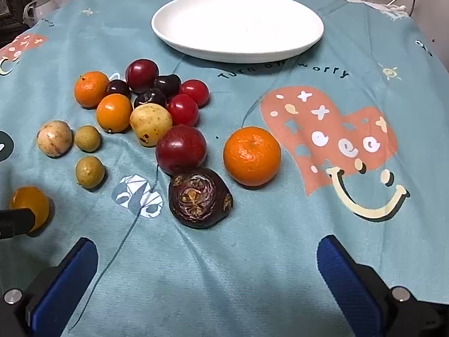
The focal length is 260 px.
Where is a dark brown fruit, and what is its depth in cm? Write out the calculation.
Pixel: (201, 200)
Edge pixels: (170, 208), (228, 189)
Size in pixels = sqrt((228 - 170)**2 + (208 - 189)**2) = 61 px
True size ~ 4.5 cm
Distance from the camera = focal length * true size / size in pixels = 260 * 4.5 / 61 = 19.2 cm
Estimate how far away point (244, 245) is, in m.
0.183
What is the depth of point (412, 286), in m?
0.143
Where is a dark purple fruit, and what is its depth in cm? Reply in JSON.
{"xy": [151, 97], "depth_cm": 24.8}
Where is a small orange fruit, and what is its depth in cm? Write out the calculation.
Pixel: (251, 155)
Edge pixels: (232, 133), (271, 179)
Size in pixels = sqrt((271 - 232)**2 + (179 - 133)**2) = 60 px
True size ~ 4.7 cm
Distance from the camera = focal length * true size / size in pixels = 260 * 4.7 / 60 = 20.4 cm
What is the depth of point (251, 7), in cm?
41.6
